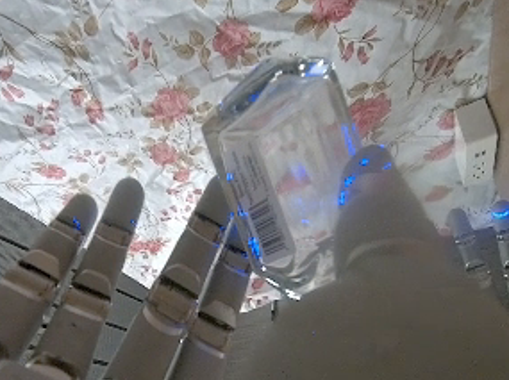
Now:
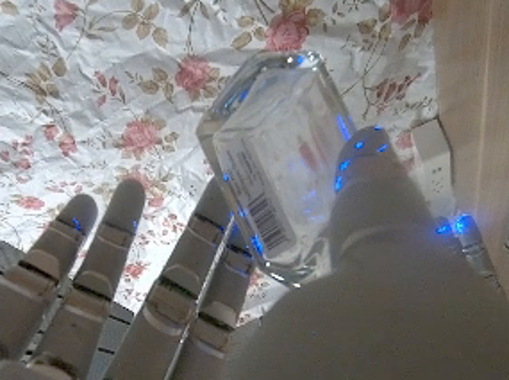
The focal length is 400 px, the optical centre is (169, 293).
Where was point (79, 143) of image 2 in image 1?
[107, 110]
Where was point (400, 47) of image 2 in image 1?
[457, 16]
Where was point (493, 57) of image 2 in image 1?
out of view
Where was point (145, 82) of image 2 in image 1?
[180, 46]
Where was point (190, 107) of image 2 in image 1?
[225, 75]
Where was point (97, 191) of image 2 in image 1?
[121, 163]
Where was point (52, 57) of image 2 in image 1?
[84, 15]
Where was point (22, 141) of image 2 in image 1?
[47, 106]
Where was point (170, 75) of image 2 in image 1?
[207, 39]
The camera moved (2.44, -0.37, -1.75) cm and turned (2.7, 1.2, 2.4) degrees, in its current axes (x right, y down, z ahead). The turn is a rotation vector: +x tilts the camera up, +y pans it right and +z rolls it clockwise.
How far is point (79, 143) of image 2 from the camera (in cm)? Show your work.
In image 1: (107, 110)
Lens distortion: small, but non-square pixels can throw off triangulation
Depth: about 62.6 cm
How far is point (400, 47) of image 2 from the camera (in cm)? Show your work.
In image 1: (457, 16)
Lens distortion: small, but non-square pixels can throw off triangulation
Depth: about 55.7 cm
